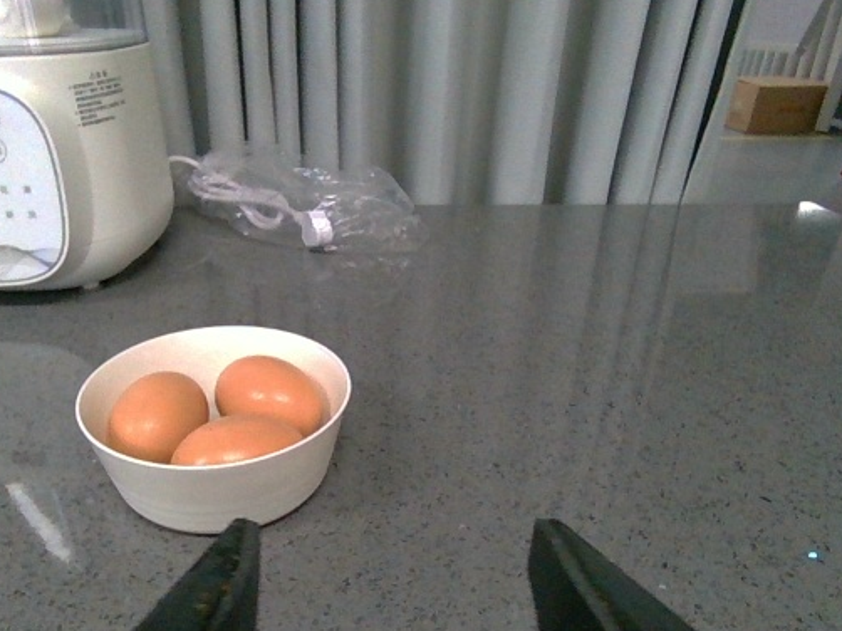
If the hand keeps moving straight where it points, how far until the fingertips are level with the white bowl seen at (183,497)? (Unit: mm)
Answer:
~123 mm
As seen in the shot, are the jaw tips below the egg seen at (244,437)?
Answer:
yes
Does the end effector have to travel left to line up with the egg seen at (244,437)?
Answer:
yes
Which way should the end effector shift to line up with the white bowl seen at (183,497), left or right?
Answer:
left
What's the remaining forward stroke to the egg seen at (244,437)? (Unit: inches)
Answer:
~5.6 in
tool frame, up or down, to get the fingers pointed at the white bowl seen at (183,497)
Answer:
down
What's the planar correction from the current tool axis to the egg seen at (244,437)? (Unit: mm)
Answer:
left 42 mm, down 79 mm
